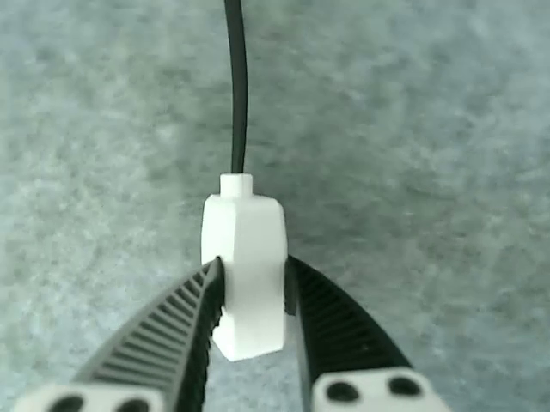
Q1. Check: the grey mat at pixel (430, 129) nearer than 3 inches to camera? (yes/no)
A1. no

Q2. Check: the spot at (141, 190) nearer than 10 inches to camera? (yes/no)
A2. yes

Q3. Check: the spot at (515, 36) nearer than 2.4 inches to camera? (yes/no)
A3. no

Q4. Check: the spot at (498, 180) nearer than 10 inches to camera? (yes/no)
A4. yes

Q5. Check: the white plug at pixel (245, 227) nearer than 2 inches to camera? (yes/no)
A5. no

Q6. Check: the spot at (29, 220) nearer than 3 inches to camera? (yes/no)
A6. no

